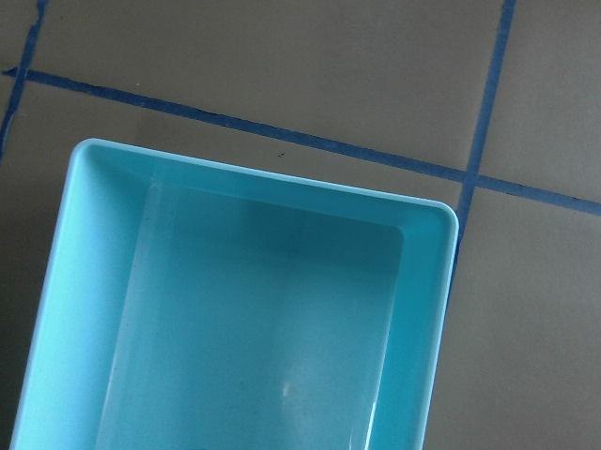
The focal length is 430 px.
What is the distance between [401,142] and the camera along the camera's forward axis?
1.270 ft

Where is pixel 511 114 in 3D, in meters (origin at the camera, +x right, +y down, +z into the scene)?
(0.186, -0.097, 0.386)

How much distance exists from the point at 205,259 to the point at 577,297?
12.73 inches

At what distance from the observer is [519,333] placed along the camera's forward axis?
37.1 cm

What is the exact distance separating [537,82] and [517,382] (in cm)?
26.4

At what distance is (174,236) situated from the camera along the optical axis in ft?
1.253

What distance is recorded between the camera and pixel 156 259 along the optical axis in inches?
15.00

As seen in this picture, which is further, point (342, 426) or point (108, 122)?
point (108, 122)

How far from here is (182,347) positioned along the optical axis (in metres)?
0.376

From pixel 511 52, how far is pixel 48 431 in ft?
1.575

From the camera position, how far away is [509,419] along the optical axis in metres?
0.366

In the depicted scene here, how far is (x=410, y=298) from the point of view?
1.173 ft

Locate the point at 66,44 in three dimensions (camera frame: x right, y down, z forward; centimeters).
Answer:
(-21.9, -16.7, 40.2)

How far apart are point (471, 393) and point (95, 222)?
33.4 cm

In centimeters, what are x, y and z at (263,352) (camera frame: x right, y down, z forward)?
(-3.3, 11.1, 37.5)

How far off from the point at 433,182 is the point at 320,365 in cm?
18.7

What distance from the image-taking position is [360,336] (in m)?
0.374

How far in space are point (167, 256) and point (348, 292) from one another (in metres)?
0.162

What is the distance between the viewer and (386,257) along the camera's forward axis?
378 millimetres

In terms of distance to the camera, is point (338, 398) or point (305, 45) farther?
point (305, 45)
